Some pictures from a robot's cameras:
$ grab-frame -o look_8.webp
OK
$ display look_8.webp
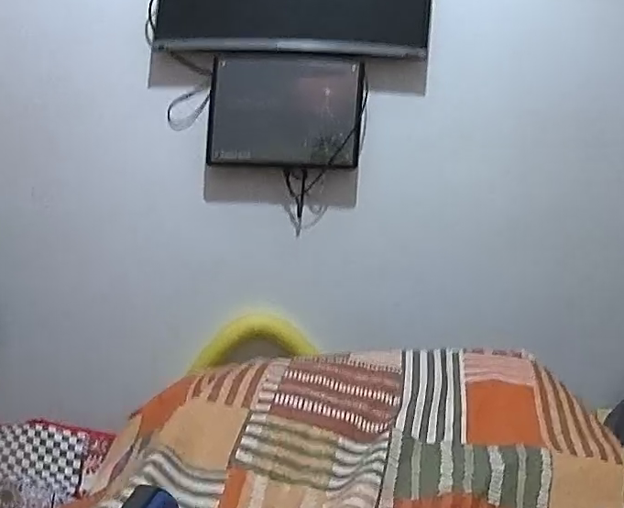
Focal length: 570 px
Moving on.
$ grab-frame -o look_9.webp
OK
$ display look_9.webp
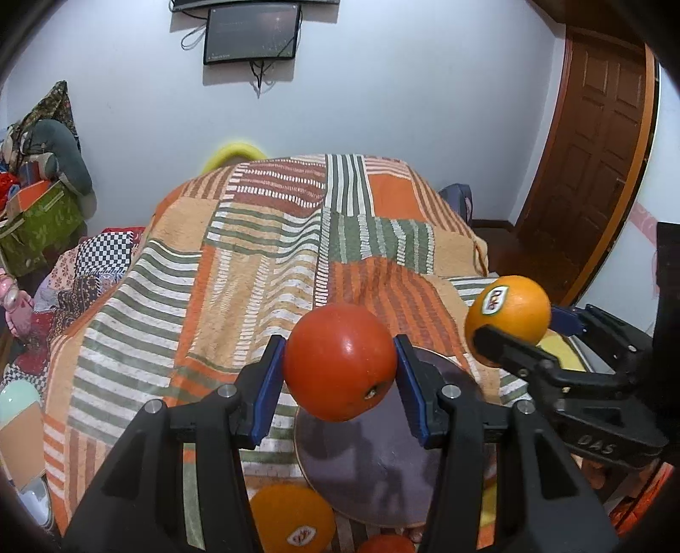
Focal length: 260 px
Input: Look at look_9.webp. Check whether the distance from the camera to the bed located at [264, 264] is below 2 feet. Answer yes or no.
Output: Yes
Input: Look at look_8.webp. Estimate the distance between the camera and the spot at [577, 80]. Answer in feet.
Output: 4.8 feet
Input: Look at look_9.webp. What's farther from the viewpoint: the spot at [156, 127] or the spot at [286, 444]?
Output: The spot at [156, 127]
